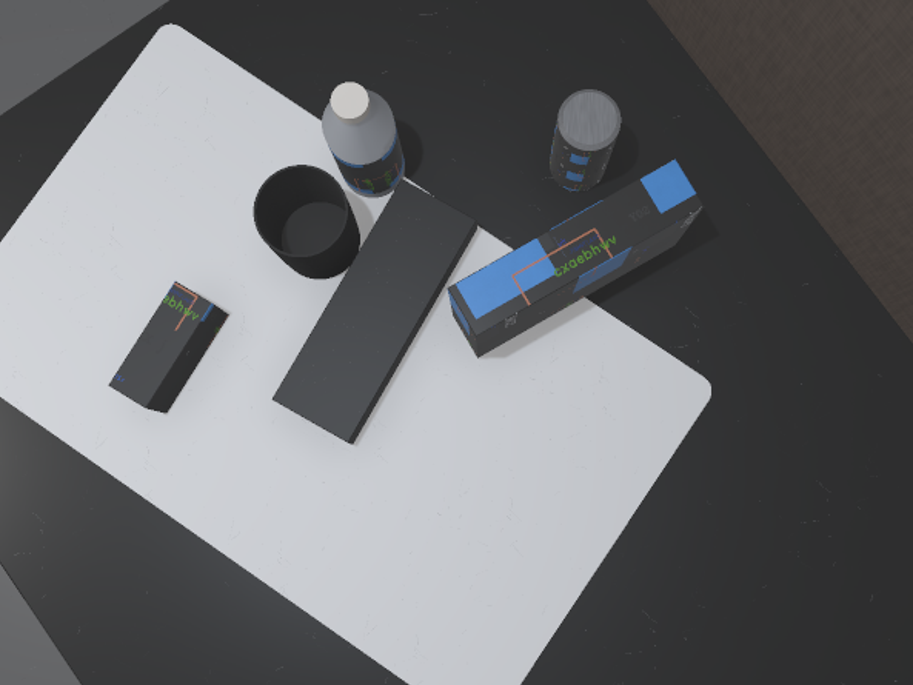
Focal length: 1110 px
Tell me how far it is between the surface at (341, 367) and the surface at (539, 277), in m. 0.214 metres
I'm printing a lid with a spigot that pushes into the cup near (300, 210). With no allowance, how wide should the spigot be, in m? 0.076 metres
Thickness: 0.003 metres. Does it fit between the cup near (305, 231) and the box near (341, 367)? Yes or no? yes
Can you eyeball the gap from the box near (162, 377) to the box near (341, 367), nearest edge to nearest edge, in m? 0.082 metres
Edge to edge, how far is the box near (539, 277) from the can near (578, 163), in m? 0.041 metres
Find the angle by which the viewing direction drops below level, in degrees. 82°
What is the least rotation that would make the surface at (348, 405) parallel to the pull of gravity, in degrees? 90°
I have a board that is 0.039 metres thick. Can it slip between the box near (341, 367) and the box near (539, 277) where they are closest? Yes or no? no
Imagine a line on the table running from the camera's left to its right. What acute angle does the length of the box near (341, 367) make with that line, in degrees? 60°
